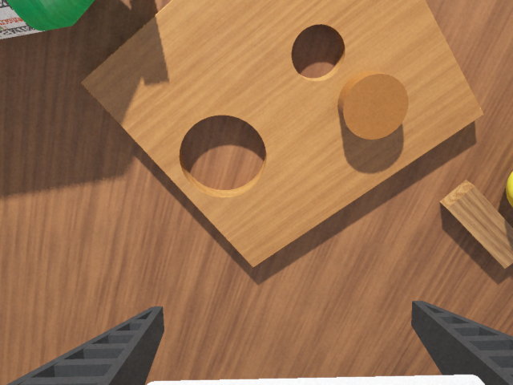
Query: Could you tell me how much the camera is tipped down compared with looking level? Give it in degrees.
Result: Roughly 66°.
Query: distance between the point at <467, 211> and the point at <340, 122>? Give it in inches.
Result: Roughly 4 in.
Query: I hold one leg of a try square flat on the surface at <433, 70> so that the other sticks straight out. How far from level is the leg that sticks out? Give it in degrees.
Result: Roughly 90°.
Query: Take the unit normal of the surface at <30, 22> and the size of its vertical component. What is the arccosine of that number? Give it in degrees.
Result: Roughly 62°.
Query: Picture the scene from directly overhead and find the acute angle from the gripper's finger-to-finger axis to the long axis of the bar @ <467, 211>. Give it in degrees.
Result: Roughly 45°.
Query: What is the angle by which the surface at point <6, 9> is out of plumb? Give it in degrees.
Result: Roughly 49°.
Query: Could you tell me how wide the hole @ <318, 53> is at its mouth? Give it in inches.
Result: Roughly 1 in.
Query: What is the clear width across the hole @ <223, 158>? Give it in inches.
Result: Roughly 2 in.
